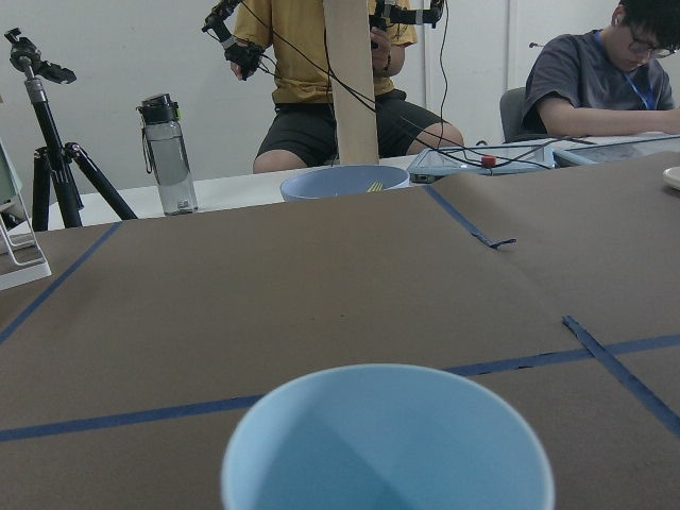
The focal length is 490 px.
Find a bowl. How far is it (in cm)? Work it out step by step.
Location: (343, 180)
Opposite edges: (280, 187), (407, 172)
Size in the image = sqrt((407 - 280)^2 + (187 - 172)^2) = 128 px
Physical size ≈ 19.7 cm
Depth = focal length * physical size / size in the image = 490 * 19.7 / 128 = 75.4 cm
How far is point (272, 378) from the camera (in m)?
0.30
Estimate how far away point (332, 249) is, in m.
0.48
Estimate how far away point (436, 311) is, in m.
0.35
